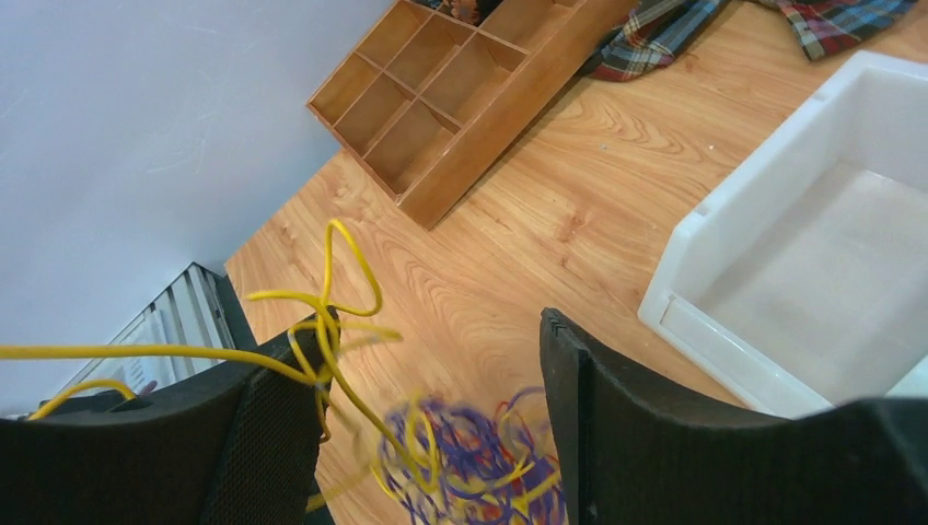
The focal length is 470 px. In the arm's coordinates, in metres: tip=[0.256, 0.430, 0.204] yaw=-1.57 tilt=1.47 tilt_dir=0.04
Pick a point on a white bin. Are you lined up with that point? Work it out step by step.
White bin: at (787, 295)
Where the gripper would land if lowered vertically: (581, 446)
Error right in the picture ~ 0.136 m
Error up in the picture ~ 0.072 m
Picture right, in the arm's axes = (cos(yaw), sin(yaw)) = (cos(-1.57), sin(-1.57)) = (0.001, -1.000)
Picture up, in the arm's axes = (-sin(yaw), cos(yaw)) = (1.000, 0.001)
Move = error right * picture right + error up * picture up = 0.136 * (0.001, -1.000) + 0.072 * (1.000, 0.001) = (0.072, -0.136) m
Goal = tip + move = (0.256, 0.430) + (0.072, -0.136) = (0.328, 0.294) m
Distance to move = sqrt(0.072**2 + (-0.136)**2) = 0.154 m
Lined up (within 0.02 m)? 0.154 >= 0.02, so no
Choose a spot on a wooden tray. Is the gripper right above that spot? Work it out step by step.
Wooden tray: at (433, 95)
Where the gripper would land if lowered vertically: (581, 446)
Error right in the picture ~ -0.086 m
Error up in the picture ~ 0.326 m
Picture right, in the arm's axes = (cos(yaw), sin(yaw)) = (cos(-1.57), sin(-1.57)) = (0.001, -1.000)
Picture up, in the arm's axes = (-sin(yaw), cos(yaw)) = (1.000, 0.001)
Move = error right * picture right + error up * picture up = -0.086 * (0.001, -1.000) + 0.326 * (1.000, 0.001) = (0.326, 0.086) m
Goal = tip + move = (0.256, 0.430) + (0.326, 0.086) = (0.582, 0.516) m
Distance to move = sqrt(0.326**2 + 0.086**2) = 0.337 m
Lined up (within 0.02 m)? 0.337 >= 0.02, so no
